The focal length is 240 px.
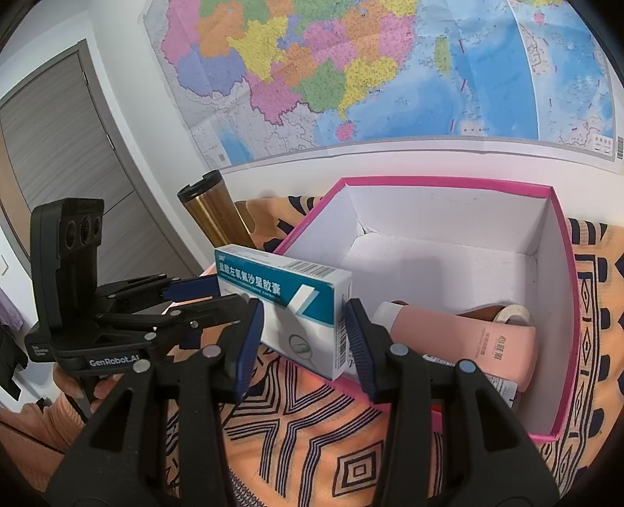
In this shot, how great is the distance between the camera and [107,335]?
3.72 inches

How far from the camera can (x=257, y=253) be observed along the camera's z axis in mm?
161

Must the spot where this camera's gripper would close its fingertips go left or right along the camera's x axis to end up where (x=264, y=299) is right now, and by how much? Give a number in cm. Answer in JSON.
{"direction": "left", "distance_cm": 2.5}

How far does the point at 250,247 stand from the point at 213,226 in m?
0.082

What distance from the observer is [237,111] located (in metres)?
0.429

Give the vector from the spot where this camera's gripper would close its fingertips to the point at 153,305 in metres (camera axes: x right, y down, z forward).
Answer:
(-0.129, 0.015, 0.044)

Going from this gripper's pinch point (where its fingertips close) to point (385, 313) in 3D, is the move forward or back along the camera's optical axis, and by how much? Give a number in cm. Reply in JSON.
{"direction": "forward", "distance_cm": 8.2}

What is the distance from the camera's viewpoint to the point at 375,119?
11.05 inches

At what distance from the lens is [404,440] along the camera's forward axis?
39 millimetres

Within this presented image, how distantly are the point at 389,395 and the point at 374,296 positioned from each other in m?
0.233

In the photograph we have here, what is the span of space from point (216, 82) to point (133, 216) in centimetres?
106.8

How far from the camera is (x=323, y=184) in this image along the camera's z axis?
42.4 cm

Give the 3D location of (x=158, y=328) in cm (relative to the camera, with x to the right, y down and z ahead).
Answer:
(-8.2, 4.8, 11.4)

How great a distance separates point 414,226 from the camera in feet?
1.012

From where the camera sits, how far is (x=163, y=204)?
122.5 cm

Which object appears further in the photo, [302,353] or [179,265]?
[179,265]

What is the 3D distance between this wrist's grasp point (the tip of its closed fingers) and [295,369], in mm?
161

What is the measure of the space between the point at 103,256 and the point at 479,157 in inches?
60.86

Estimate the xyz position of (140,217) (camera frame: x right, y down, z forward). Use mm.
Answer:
(-926, -161, 1148)

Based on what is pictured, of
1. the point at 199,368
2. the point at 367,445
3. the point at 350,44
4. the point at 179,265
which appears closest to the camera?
the point at 199,368

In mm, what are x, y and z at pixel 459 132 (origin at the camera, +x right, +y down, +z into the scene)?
(186, -134, 217)

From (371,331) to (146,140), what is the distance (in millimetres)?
1246

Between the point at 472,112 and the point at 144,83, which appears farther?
the point at 144,83

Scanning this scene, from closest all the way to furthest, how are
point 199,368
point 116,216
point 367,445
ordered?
1. point 199,368
2. point 367,445
3. point 116,216

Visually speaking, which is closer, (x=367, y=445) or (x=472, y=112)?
(x=367, y=445)

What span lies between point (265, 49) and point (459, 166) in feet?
1.115

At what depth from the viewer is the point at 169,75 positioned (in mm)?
472
